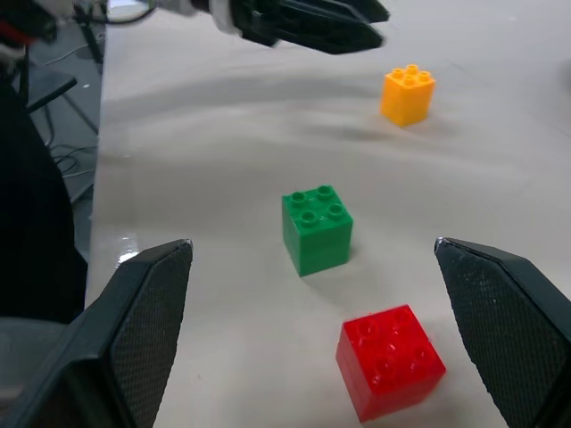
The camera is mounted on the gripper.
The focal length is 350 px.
In reality, the yellow cube at (409,86) is 4.1 centimetres wide.
Comparing the red cube at (391,366) and the green cube at (316,218), the smaller distance from the camera belongs to the red cube.
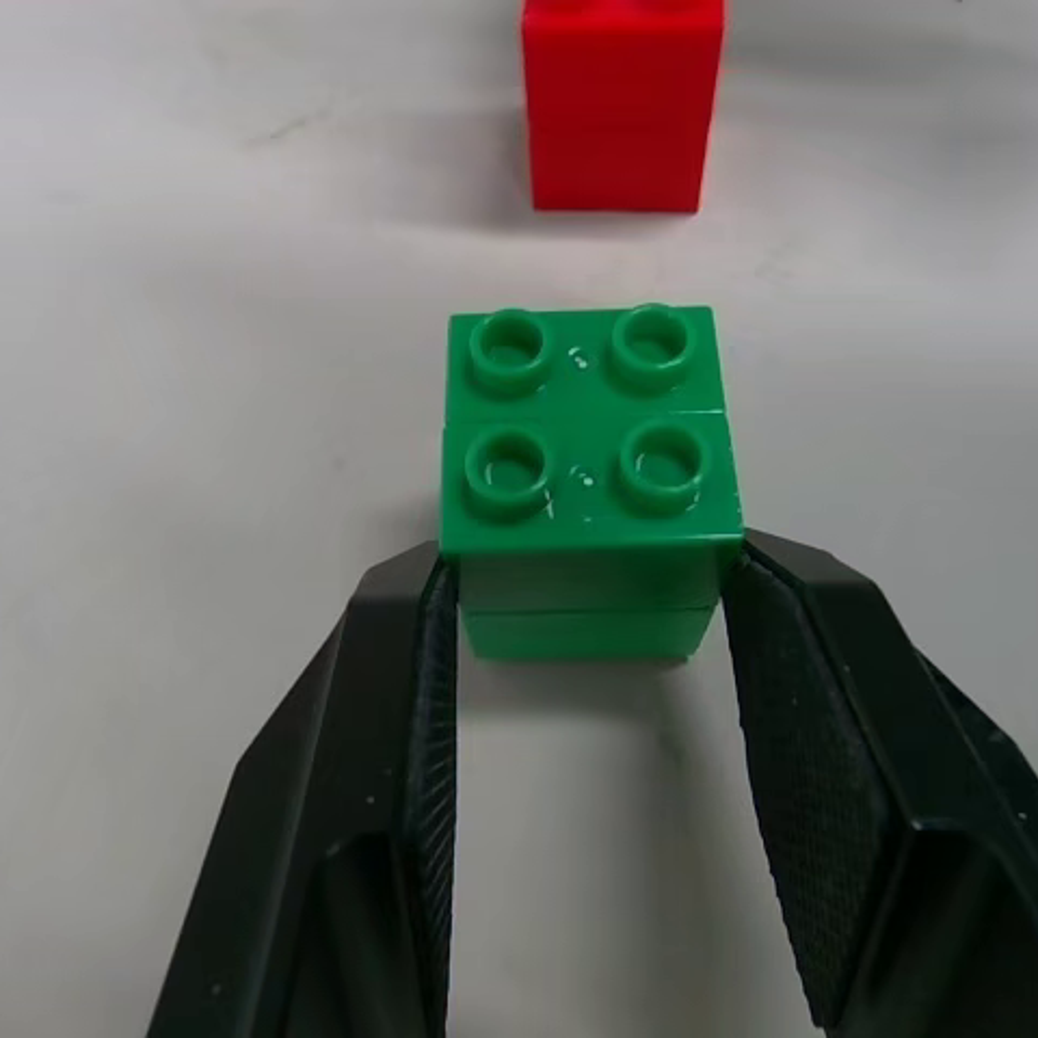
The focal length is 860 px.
In reality, the green cube at (591,507) is 3.2 centimetres wide.
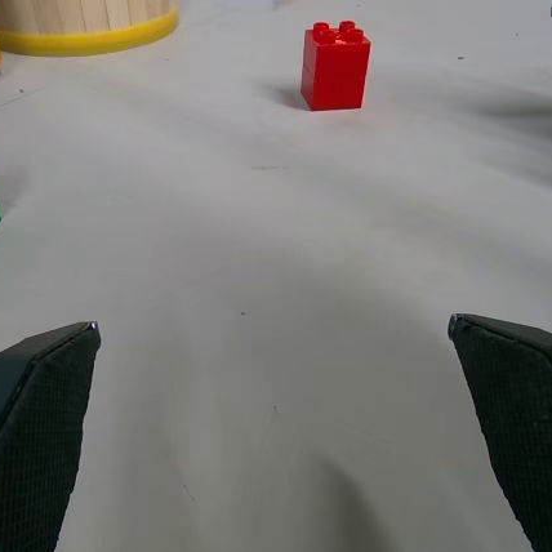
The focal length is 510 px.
In reality, the red cube is 3.5 centimetres wide.
